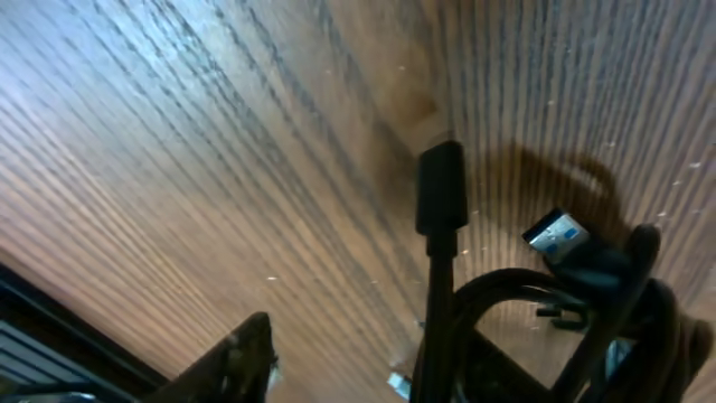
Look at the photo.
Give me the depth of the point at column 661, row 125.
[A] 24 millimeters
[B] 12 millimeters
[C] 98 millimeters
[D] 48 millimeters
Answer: C
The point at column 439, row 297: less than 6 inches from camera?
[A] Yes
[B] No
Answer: A
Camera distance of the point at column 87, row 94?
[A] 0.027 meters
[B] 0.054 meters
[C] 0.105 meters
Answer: C
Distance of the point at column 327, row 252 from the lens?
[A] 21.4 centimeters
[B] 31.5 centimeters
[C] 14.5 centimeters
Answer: C
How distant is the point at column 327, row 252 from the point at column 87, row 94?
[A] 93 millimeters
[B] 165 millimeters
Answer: A
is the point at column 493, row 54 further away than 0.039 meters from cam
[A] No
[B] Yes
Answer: B
